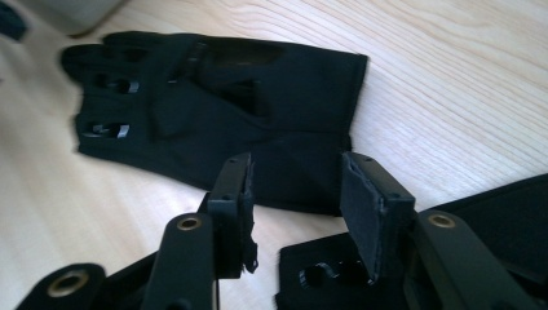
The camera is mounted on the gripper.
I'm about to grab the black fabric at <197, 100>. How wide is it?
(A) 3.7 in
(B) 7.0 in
A
